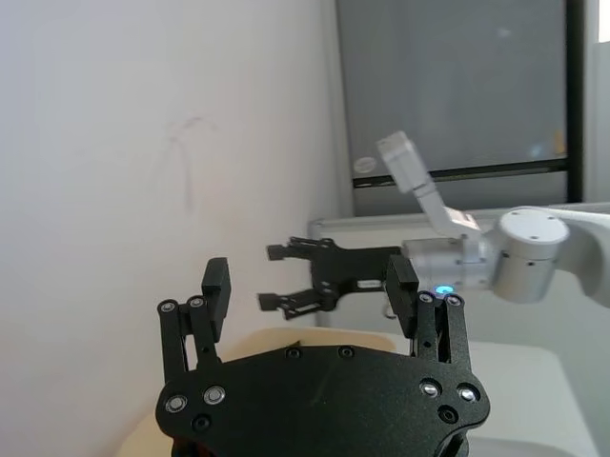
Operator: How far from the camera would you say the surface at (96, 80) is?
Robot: 433mm, roughly.
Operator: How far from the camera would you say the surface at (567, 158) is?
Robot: 981mm, roughly.
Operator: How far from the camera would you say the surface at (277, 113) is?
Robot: 829mm, roughly.
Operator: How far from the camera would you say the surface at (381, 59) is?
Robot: 1095mm, roughly.
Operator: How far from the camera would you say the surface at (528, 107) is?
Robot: 989mm, roughly.
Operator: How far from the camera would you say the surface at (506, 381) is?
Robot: 590mm, roughly.
